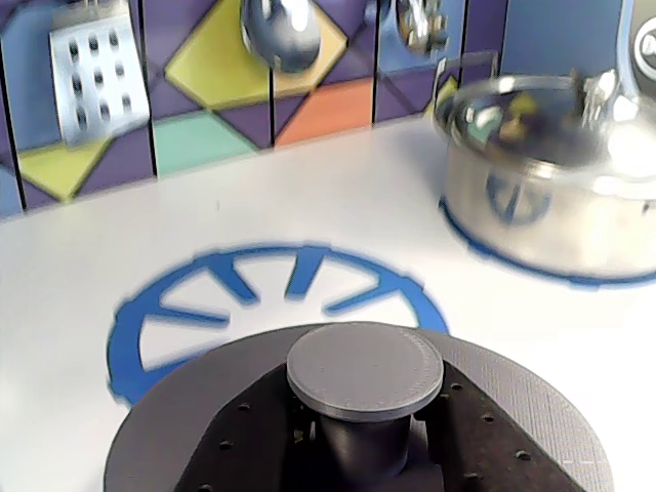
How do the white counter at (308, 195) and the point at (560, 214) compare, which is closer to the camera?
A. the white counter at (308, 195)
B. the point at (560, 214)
B. the point at (560, 214)
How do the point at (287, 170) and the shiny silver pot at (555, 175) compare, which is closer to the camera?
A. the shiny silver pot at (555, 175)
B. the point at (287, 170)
A. the shiny silver pot at (555, 175)
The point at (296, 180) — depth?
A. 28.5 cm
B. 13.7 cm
A. 28.5 cm
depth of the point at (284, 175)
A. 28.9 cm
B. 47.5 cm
A. 28.9 cm
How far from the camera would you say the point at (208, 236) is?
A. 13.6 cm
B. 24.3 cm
B. 24.3 cm
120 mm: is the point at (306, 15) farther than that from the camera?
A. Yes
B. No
A. Yes
